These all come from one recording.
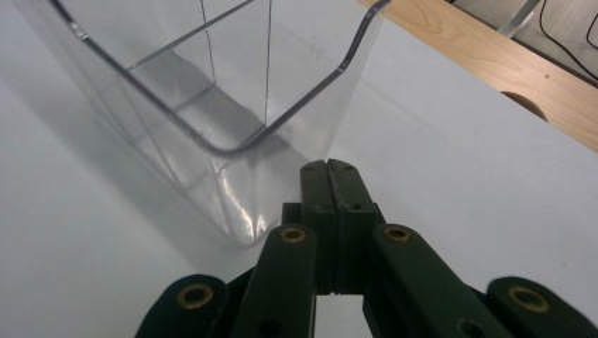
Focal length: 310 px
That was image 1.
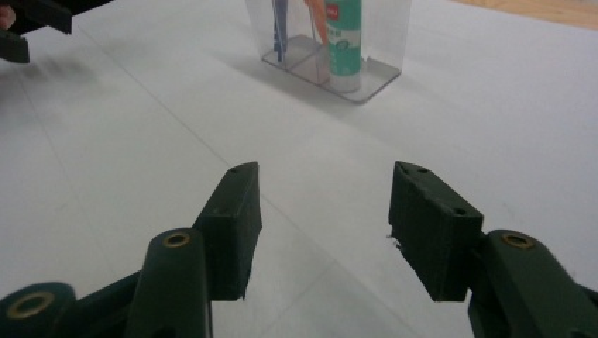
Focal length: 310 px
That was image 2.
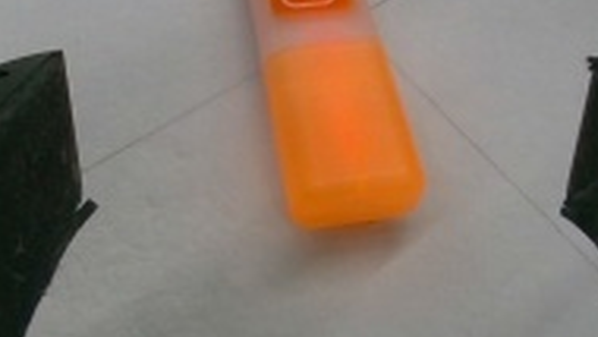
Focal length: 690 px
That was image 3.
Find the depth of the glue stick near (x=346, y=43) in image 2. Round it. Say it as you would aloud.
eight inches
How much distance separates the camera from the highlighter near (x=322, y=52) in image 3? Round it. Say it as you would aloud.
six inches
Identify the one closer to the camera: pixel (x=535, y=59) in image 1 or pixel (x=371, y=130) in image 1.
pixel (x=371, y=130) in image 1
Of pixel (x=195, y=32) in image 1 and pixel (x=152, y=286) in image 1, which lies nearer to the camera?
pixel (x=152, y=286) in image 1
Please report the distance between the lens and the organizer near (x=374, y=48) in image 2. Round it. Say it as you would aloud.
eight inches
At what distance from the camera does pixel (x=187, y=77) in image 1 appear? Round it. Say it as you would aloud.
seven inches
